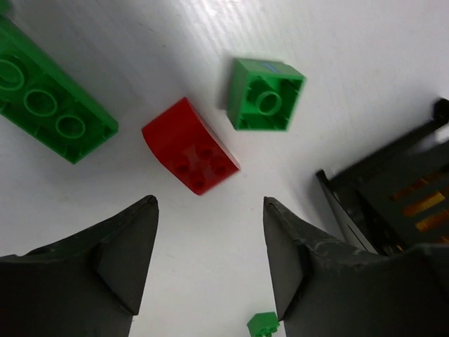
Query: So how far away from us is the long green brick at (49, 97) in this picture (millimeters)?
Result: Around 125mm.
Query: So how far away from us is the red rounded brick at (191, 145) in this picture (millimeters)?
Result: Around 151mm.
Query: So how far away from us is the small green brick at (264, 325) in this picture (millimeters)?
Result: Around 370mm.
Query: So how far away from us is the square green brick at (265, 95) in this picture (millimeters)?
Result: Around 144mm.
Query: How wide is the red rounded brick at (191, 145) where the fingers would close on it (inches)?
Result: 1.3in, roughly.
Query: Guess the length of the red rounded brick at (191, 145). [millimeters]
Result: 55mm.
